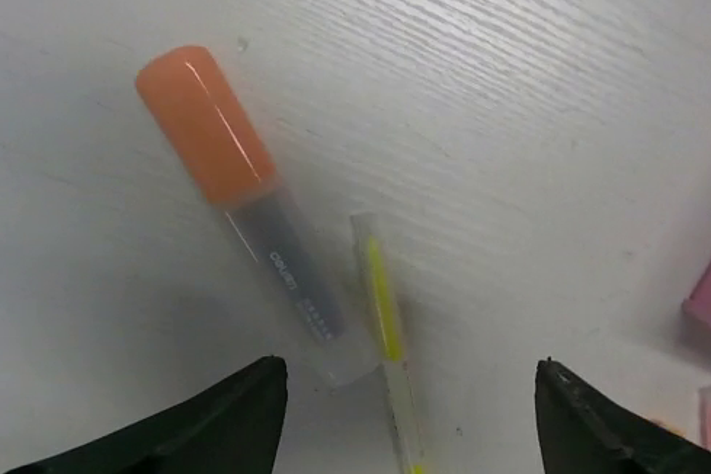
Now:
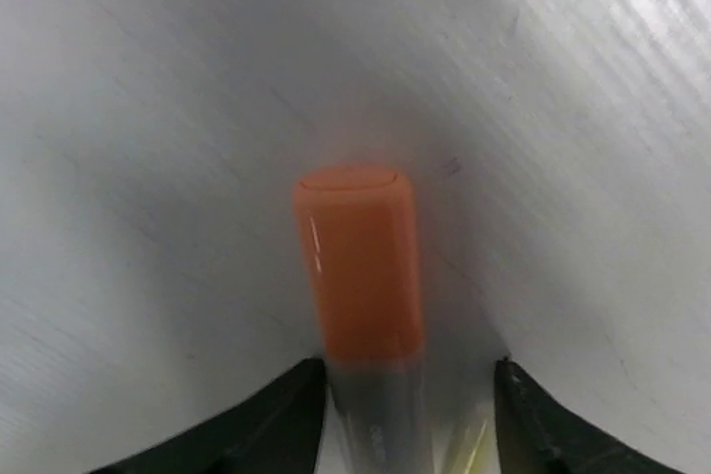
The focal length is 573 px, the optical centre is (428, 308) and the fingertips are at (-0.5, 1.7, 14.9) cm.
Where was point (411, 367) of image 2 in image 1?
[276, 188]
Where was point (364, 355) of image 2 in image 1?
[232, 189]
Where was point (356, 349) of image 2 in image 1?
[225, 187]
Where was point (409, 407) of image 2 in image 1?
[293, 227]
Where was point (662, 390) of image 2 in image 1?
[471, 149]
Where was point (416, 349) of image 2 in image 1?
[274, 173]
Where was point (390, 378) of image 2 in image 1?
[263, 202]
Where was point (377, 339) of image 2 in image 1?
[238, 169]
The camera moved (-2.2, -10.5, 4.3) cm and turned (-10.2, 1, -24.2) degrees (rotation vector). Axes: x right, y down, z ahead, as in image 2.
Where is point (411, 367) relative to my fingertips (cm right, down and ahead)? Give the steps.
In image 1: (276, 188)
Lens distortion: small
With the camera's turn undone = (276, 188) rotated by (10.2, -1, 24.2) degrees = (345, 19)
Shift in y = 19 - 367 = -348 px
Pixels from centre = 19 - 308 = -289 px
Depth = (focal length * move down - pixels from centre * move ahead) / shift = (573 * (-10.5) - (-289) * 4.3) / (-348) = (-6016.5 - (-1242.7)) / (-348) = -4773.8 / (-348) = 13.7 cm
Right of the camera = (x - centre x) * depth / focal length = (411 - 428) * 13.7 / 573 = -0.4 cm
Down from the camera = (y - centre y) * depth / focal length = (367 - 308) * 13.7 / 573 = 1.4 cm
Offset = (right, down, depth) - fingertips = (-0.4, 1.4, 13.7) - (-0.5, 1.7, 14.9) = (0.1, -0.3, -1.2) cm
Between the fingers? maybe
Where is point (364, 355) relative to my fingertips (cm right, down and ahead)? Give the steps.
In image 1: (232, 189)
Lens distortion: small
With the camera's turn undone = (232, 189) rotated by (10.2, -1, 24.2) degrees = (301, 0)
Shift in y = 0 - 355 = -355 px
Pixels from centre = 0 - 308 = -308 px
Depth = (focal length * move down - pixels from centre * move ahead) / shift = (573 * (-10.5) - (-308) * 4.3) / (-355) = (-6016.5 - (-1324.4)) / (-355) = -4692.1 / (-355) = 13.2 cm
Right of the camera = (x - centre x) * depth / focal length = (364 - 428) * 13.2 / 573 = -1.5 cm
Down from the camera = (y - centre y) * depth / focal length = (355 - 308) * 13.2 / 573 = 1.1 cm
Offset = (right, down, depth) - fingertips = (-1.5, 1.1, 13.2) - (-0.5, 1.7, 14.9) = (-1.0, -0.6, -1.7) cm
Between the fingers? maybe
